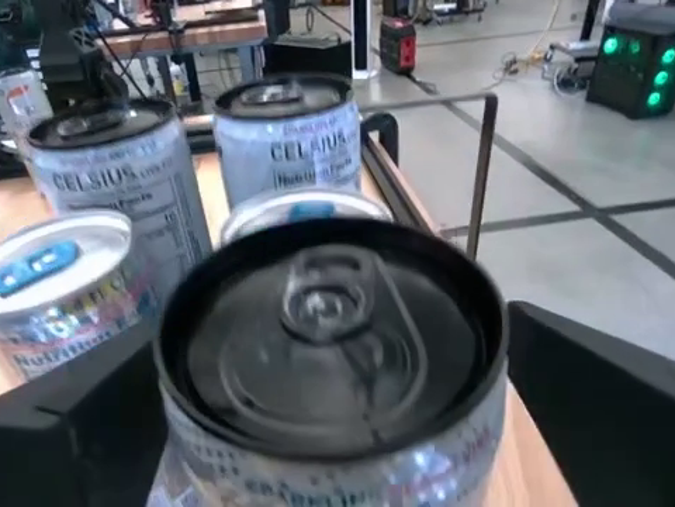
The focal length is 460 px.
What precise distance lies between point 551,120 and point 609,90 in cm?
45.3

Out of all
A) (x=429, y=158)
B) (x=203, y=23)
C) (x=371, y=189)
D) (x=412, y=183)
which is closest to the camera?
(x=371, y=189)

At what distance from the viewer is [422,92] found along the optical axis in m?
3.575

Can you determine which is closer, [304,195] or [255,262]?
[255,262]

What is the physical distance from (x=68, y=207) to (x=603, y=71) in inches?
144.00

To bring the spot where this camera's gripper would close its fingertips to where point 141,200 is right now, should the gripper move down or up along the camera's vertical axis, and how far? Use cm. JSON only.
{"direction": "up", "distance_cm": 3.7}

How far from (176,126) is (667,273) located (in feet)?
6.503

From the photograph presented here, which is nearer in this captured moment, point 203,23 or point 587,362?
point 587,362

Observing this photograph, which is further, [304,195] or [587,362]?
[304,195]

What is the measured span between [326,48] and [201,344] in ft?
9.244

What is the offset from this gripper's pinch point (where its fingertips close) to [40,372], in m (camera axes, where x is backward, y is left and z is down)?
(-0.011, 0.084, 0.015)

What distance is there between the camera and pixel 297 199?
0.148 meters

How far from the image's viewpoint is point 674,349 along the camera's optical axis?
142.3 centimetres

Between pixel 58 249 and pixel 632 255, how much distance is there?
206.0 cm

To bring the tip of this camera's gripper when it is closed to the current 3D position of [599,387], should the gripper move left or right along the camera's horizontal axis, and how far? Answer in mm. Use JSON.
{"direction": "right", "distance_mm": 43}

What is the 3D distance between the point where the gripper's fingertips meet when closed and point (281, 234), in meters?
0.028

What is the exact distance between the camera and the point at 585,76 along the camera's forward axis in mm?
3401

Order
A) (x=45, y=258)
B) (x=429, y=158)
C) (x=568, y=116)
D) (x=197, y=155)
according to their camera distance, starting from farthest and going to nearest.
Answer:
(x=568, y=116) → (x=429, y=158) → (x=197, y=155) → (x=45, y=258)

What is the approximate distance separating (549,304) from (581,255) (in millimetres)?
353

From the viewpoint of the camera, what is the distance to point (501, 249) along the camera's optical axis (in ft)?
6.187

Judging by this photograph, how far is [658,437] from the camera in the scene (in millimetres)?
69

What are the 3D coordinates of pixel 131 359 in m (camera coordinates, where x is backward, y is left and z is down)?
(-0.076, 0.036, 0.018)

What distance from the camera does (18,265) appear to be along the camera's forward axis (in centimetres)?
12.7

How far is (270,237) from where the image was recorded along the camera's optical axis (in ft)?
0.371

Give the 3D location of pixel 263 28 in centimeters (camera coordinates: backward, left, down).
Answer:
(-177.2, 29.2, -88.1)

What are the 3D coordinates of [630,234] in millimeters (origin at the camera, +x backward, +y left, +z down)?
(-1931, -1170, -76)

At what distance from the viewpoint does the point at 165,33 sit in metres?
1.789
